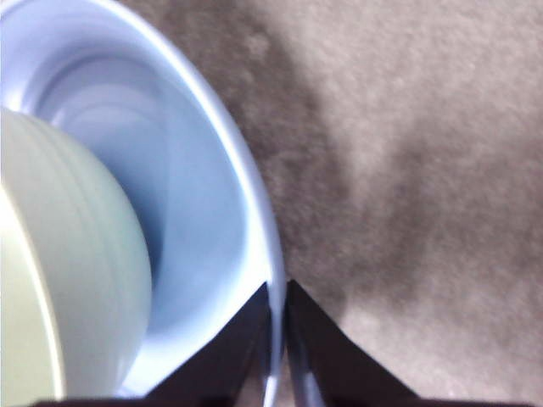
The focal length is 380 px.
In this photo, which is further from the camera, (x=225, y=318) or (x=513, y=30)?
(x=225, y=318)

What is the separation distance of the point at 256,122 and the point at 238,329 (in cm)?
6.9

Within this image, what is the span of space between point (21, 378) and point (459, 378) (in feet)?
0.514

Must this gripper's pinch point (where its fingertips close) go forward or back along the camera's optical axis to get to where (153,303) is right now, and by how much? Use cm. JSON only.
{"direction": "forward", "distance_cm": 2.9}

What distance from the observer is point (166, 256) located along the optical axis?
0.485 feet

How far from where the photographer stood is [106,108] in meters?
0.149

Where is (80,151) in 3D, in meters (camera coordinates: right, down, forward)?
(-0.063, -0.016, 0.123)

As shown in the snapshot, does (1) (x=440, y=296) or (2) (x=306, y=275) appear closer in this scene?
(1) (x=440, y=296)

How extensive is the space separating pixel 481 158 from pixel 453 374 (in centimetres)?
6.2

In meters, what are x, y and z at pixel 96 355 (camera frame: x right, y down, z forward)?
(-0.049, 0.041, 0.103)

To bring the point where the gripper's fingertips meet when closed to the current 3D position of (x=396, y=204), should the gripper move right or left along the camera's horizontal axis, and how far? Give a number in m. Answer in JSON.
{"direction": "right", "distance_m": 0.033}

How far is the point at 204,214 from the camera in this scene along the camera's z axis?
5.38 inches

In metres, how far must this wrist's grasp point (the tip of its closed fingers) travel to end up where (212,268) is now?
0.030

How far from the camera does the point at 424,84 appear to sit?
3.93 inches

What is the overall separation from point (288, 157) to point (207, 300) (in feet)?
0.202

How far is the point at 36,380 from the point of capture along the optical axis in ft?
0.479

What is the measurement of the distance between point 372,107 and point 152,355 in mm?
129

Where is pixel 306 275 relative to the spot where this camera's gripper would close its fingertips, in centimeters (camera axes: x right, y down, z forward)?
(0.9, -0.5, 0.6)

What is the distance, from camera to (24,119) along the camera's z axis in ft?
0.360

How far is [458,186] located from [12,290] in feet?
0.594

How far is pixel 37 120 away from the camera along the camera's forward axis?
11.7 centimetres

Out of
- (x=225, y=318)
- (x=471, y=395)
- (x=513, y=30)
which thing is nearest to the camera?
(x=513, y=30)

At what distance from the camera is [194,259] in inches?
5.60

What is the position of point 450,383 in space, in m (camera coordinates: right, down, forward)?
(0.050, 0.052, 0.111)

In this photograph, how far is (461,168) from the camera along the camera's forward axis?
0.099 metres

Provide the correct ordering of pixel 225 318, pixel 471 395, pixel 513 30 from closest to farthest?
pixel 513 30 → pixel 471 395 → pixel 225 318

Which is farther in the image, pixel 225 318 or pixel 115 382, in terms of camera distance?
pixel 225 318
